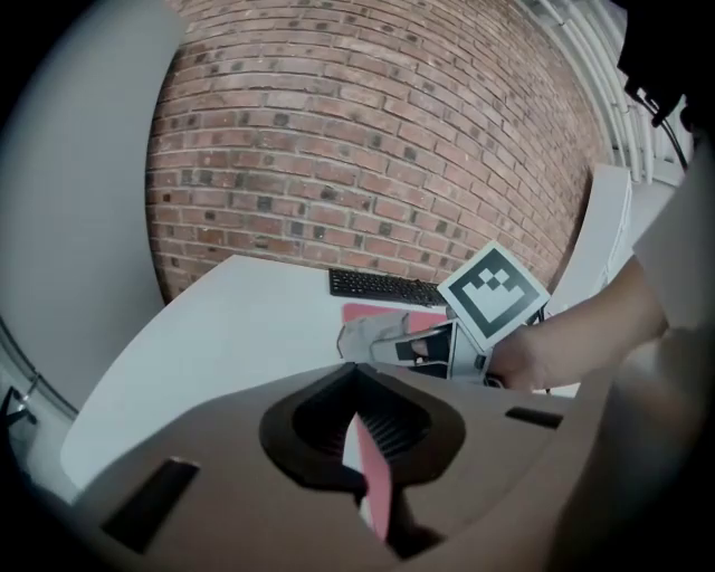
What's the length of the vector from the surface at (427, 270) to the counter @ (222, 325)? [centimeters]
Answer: About 61.9 cm
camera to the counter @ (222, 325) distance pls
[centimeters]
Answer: About 23.2 cm
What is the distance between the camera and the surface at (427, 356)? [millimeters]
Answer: About 146 mm
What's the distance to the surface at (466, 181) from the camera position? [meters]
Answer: About 0.451 m
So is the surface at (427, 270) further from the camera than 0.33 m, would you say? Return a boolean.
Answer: True
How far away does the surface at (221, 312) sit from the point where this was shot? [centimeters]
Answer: About 25.5 cm
